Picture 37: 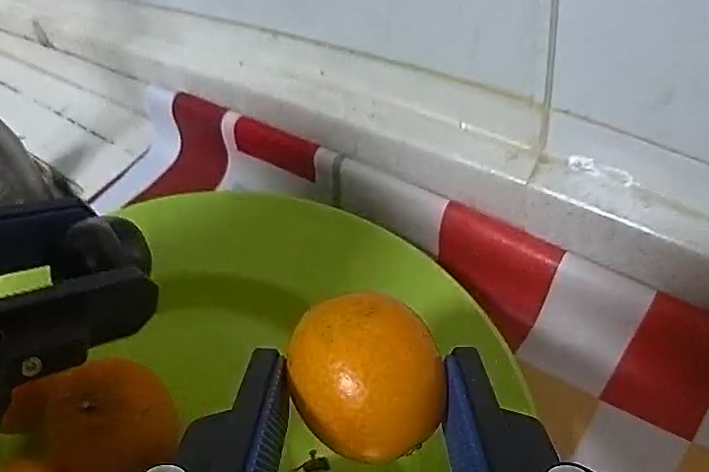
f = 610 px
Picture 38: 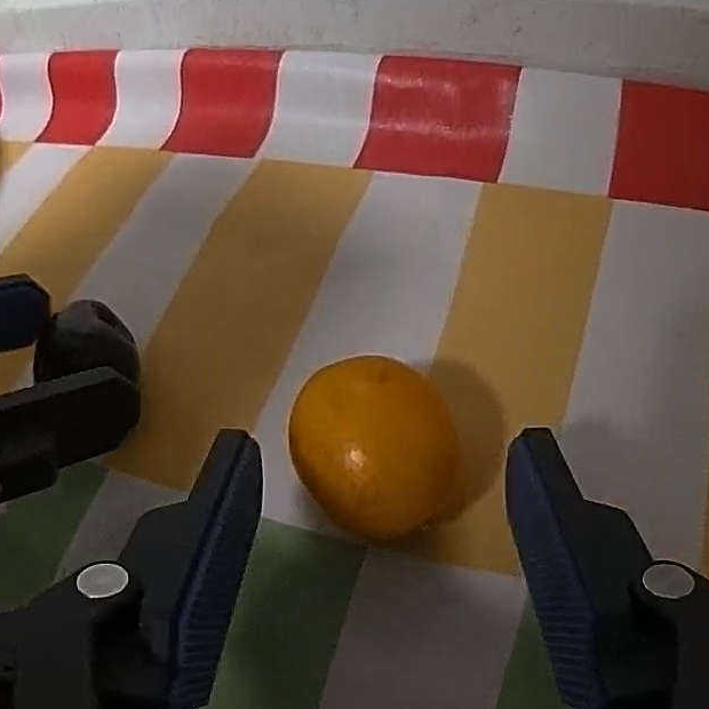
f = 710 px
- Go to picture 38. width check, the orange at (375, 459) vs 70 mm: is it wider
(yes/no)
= no
